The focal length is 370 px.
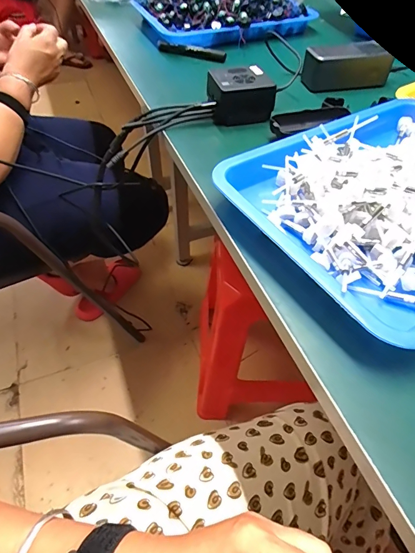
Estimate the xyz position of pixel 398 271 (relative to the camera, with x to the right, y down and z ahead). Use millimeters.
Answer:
(163, -4, 318)

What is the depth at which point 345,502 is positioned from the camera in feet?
1.55

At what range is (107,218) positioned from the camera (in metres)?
0.79

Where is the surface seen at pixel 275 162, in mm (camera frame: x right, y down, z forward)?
(76, -126, 413)

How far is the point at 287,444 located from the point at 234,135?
405mm

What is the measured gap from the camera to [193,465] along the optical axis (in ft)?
1.43

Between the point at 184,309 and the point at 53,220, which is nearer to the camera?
the point at 53,220

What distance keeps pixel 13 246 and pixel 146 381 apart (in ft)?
1.74

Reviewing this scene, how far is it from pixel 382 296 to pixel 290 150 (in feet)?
0.64

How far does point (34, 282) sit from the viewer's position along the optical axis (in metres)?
1.20

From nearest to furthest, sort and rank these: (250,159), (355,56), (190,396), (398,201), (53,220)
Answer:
1. (398,201)
2. (250,159)
3. (355,56)
4. (53,220)
5. (190,396)

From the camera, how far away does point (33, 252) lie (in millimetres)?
744

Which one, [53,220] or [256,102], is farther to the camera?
[53,220]

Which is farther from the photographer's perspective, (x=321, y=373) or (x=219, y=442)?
(x=219, y=442)

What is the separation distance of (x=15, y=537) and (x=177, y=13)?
896mm

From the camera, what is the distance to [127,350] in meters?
1.15

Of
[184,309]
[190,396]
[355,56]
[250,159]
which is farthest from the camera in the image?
[184,309]

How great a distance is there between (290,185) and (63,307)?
1097 millimetres

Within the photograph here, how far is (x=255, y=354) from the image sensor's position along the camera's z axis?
43.20 inches

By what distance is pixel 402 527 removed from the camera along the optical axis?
0.22 m

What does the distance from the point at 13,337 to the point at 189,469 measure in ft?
3.11

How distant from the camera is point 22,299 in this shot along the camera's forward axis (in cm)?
123.7

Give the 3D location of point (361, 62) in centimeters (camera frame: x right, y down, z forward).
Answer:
(23.3, -32.5, 56.5)
